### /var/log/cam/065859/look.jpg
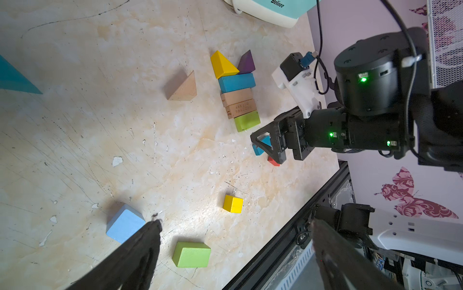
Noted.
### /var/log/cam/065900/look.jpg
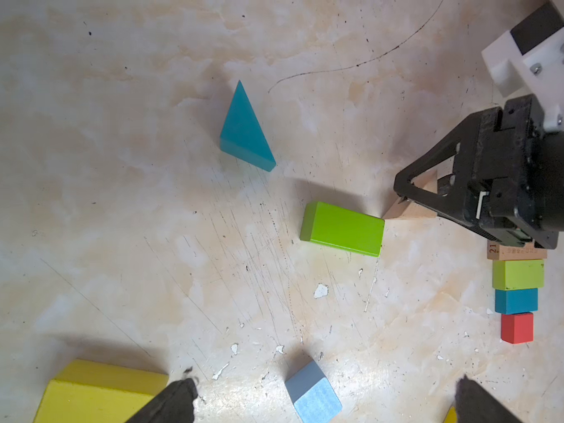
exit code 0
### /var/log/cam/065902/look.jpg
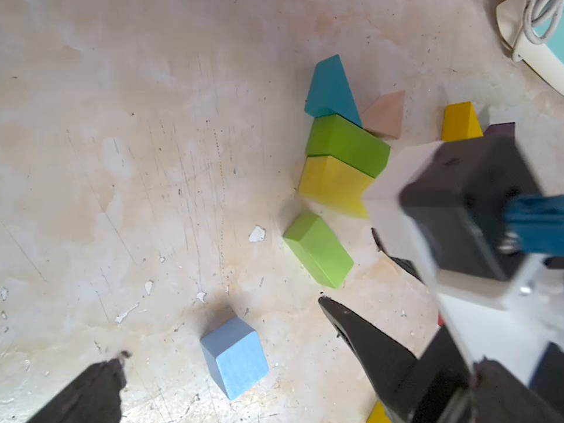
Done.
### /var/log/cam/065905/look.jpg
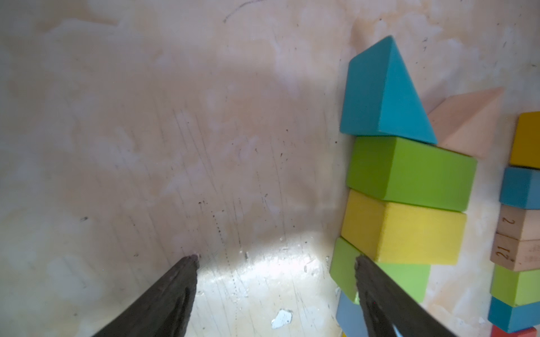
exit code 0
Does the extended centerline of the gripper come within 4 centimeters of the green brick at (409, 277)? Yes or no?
no

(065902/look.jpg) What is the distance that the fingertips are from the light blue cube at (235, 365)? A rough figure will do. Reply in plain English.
Approximately 17 centimeters.

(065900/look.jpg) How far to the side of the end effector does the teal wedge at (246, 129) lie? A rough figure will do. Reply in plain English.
It comes to 5 centimeters left.

